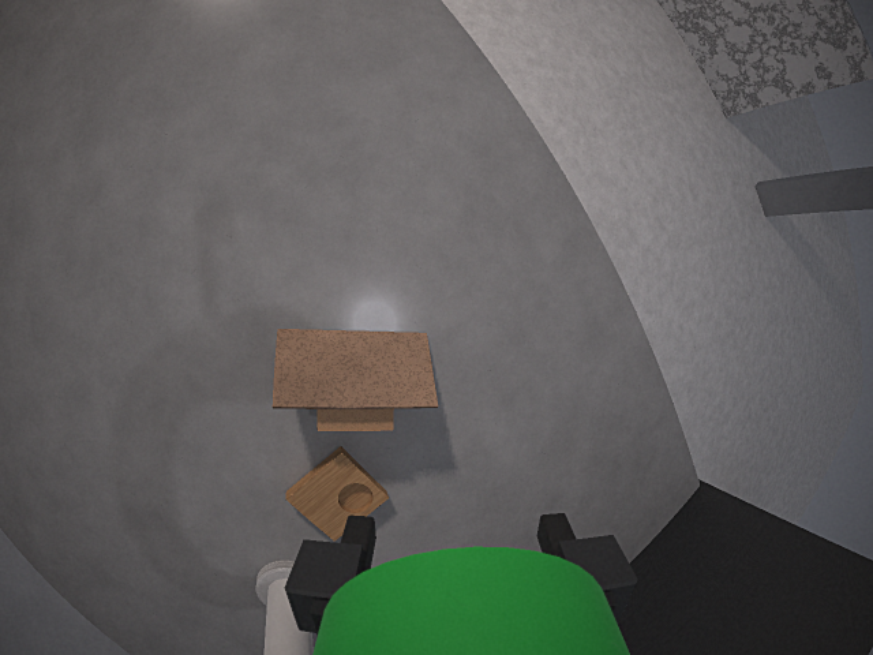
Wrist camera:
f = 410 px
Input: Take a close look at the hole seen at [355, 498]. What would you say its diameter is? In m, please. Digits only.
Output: 0.04
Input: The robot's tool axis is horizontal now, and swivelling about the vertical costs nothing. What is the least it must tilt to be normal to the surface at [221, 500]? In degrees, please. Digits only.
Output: 90
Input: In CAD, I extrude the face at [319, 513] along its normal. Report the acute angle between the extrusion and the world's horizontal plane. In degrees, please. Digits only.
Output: 90
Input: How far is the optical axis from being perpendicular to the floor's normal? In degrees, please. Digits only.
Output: 72
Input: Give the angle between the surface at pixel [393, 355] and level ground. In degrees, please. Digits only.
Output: 40
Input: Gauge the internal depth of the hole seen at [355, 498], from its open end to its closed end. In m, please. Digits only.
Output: 0.01
